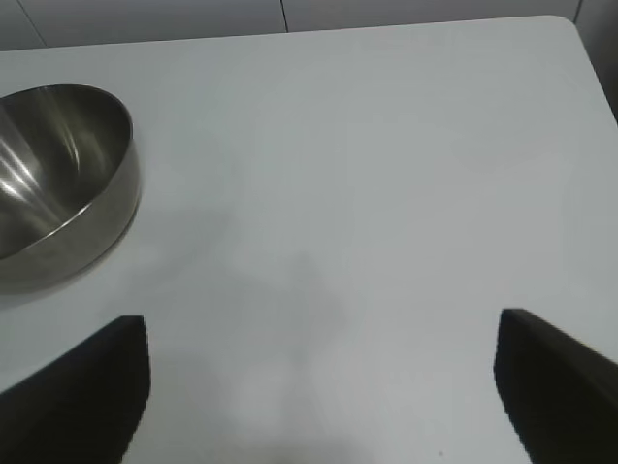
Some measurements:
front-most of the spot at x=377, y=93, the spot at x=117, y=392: the spot at x=117, y=392
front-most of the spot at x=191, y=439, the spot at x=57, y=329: the spot at x=191, y=439
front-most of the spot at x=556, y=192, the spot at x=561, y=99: the spot at x=556, y=192
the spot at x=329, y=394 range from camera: 0.345m
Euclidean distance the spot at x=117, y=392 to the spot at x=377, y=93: 0.499m
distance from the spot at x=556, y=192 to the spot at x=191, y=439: 0.355m
